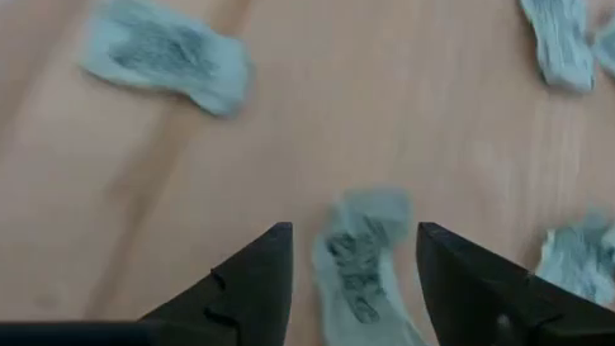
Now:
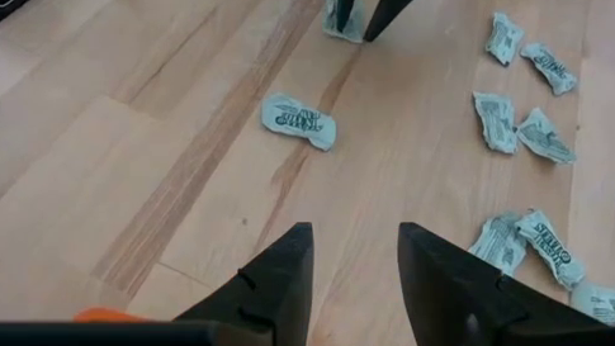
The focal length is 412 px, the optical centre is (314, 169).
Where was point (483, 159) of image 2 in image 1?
[536, 104]
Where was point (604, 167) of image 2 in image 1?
out of view
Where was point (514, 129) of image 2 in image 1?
[588, 42]
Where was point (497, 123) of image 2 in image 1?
[560, 31]
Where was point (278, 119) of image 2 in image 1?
[120, 54]
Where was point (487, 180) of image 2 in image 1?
[544, 147]
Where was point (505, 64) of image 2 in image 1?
out of view
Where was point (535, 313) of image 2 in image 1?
on the gripper
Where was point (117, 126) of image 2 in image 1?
out of view
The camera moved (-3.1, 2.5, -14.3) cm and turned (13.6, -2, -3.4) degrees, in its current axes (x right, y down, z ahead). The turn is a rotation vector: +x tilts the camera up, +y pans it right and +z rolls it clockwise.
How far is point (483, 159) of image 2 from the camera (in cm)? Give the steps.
Same point in image 1: (536, 104)
Lens distortion: small
Corrected for the turn = (536, 104) rotated by (-13.6, 2, 3.4) degrees = (554, 216)
Parallax in x = 554 − 483 = 71 px
Pixels from centre = 554 − 314 = 240 px
Depth = (focal length × move right − pixels from centre × move ahead) / parallax = (412 × (-3.1) − 240 × (-14.3)) / 71 = (-1277.2 − (-3432)) / 71 = 2154.8 / 71 = 30.3 cm
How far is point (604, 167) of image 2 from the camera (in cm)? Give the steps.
Same point in image 1: out of view, so can't triangulate
Depth ≈ 31.9 cm
